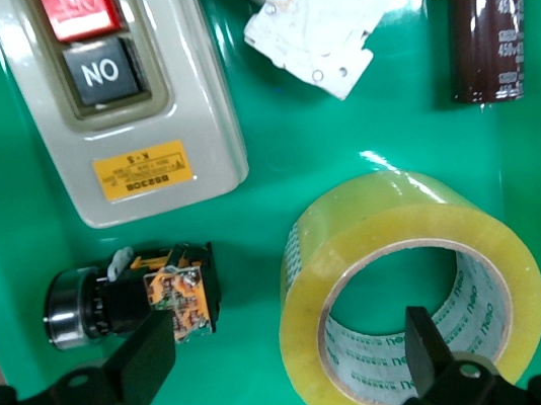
If this photo were printed mirror-reversed across a two-page spread, which page would the dark capacitor be on, right or left?
Left
A tight bounding box around the dark capacitor must grow to also include the white breaker. Which side edge has to be pushed outward, the right or left one?
Left
